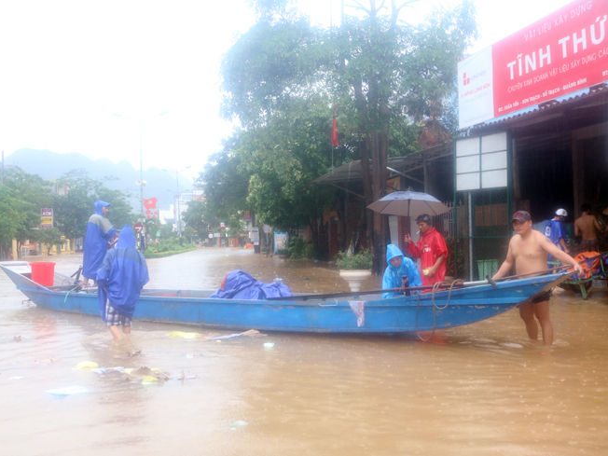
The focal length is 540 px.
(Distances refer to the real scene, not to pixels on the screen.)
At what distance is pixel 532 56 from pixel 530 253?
23.9 feet

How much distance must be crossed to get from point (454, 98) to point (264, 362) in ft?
48.2

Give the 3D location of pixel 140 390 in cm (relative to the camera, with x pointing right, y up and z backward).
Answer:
(-147, -145, -488)

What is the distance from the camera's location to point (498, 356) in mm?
6044

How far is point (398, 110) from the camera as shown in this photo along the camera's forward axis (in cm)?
1477

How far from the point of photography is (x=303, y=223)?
31361mm

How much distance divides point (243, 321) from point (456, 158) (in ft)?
24.3

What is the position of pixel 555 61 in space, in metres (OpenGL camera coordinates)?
(5.22, 3.47, -11.21)

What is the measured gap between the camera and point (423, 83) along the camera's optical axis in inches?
542

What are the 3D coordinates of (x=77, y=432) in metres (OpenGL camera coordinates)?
(-1.58, -1.43, -3.82)

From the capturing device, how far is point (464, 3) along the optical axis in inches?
576

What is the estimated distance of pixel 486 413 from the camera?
4103mm

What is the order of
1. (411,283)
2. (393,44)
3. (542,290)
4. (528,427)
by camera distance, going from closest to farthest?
(528,427) < (542,290) < (411,283) < (393,44)

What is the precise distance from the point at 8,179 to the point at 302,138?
141ft

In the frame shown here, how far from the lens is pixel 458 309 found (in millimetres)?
6399

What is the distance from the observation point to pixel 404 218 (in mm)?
18653

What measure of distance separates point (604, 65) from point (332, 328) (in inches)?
292

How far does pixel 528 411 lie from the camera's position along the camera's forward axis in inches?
162

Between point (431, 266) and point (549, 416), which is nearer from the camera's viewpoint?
point (549, 416)

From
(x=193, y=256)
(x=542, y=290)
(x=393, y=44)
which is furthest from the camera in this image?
(x=193, y=256)

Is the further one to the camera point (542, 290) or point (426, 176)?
point (426, 176)

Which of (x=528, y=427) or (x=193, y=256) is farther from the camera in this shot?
(x=193, y=256)

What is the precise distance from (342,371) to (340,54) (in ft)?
32.5
